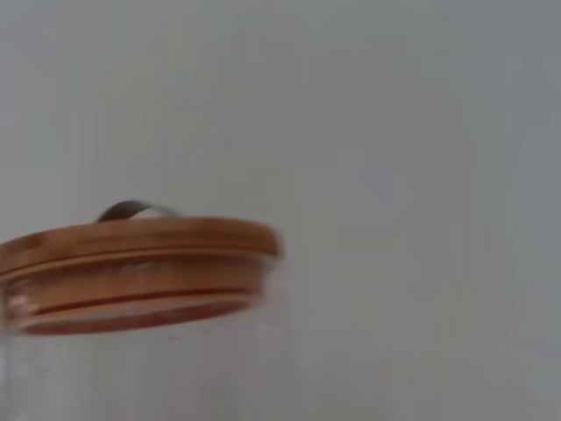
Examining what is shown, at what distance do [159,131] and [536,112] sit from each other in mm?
260

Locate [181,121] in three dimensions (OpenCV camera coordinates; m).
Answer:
(-0.078, -0.068, 0.398)

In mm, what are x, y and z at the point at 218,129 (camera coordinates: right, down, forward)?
(-50, -61, 389)

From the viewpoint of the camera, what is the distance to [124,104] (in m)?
0.413

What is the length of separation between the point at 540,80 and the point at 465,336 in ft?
0.536

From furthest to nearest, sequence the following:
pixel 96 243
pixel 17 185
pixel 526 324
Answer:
pixel 17 185 → pixel 526 324 → pixel 96 243

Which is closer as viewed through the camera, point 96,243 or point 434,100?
point 96,243

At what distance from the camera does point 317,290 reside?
0.360 meters

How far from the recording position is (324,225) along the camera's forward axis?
36.2 cm

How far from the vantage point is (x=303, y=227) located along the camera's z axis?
0.366 m

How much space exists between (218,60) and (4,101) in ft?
0.637

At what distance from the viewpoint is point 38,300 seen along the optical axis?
0.771ft

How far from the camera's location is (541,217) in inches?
12.74

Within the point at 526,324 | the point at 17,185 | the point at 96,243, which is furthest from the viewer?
the point at 17,185

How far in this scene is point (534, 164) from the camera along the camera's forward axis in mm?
326

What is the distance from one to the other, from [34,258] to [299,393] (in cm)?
20.0

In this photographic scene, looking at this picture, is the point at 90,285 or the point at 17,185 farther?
the point at 17,185

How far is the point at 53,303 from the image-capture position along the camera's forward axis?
0.233m

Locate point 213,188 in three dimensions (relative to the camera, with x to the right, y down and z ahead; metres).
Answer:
(-0.054, -0.018, 0.387)

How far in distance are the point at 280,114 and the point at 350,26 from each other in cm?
7.5

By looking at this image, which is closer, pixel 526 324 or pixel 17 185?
pixel 526 324

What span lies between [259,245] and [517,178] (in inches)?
6.75

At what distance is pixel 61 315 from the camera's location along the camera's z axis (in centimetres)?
23.4
